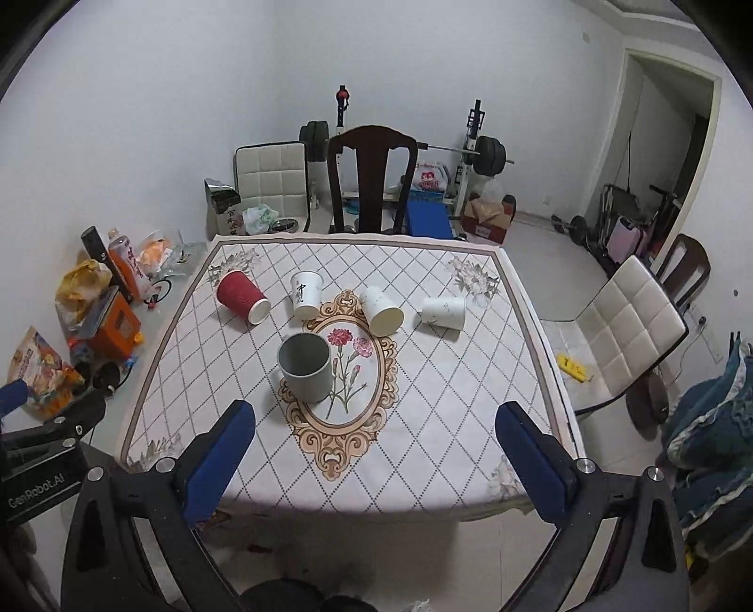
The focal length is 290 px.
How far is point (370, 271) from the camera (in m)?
0.72
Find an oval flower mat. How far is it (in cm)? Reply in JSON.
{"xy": [350, 376], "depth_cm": 52.1}
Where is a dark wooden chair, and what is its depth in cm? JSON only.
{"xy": [371, 176], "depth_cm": 125.4}
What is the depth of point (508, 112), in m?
1.77
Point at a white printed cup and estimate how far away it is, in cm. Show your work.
Location: (306, 294)
Endpoints: (306, 270), (306, 319)
Size in the image = 319 - 270 = 49 px
Actual size ≈ 10.4 cm
Depth = focal length * actual size / size in the image = 290 * 10.4 / 49 = 61.6 cm
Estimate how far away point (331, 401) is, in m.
0.49
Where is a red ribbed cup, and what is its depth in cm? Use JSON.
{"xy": [242, 297], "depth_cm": 55.1}
